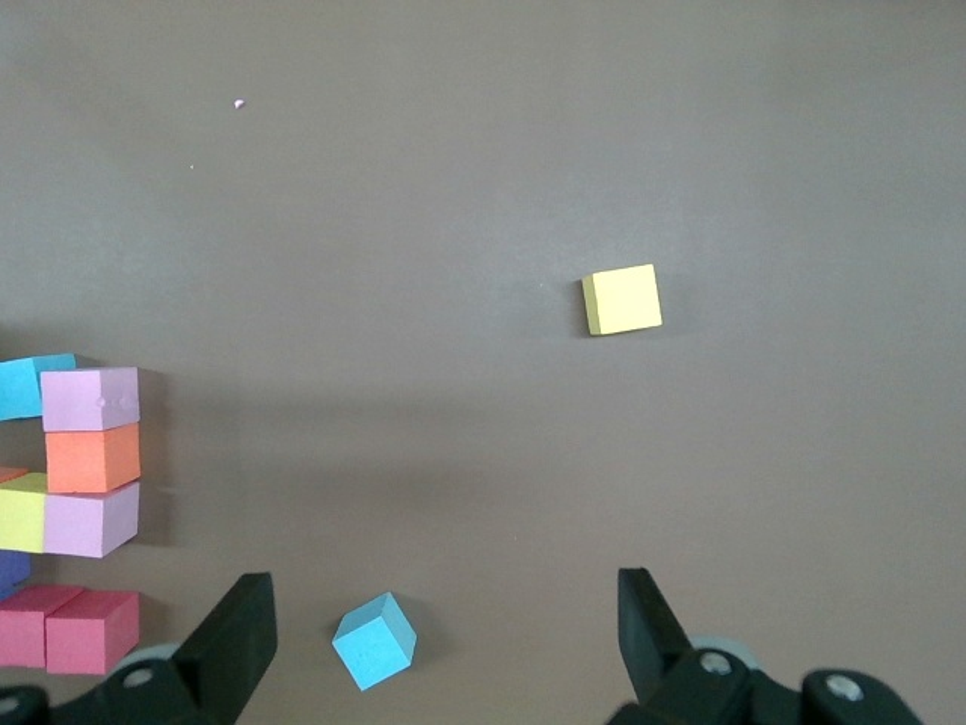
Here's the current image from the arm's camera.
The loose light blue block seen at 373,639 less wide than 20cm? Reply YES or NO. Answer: YES.
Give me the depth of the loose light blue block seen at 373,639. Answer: Depth: 58.8cm.
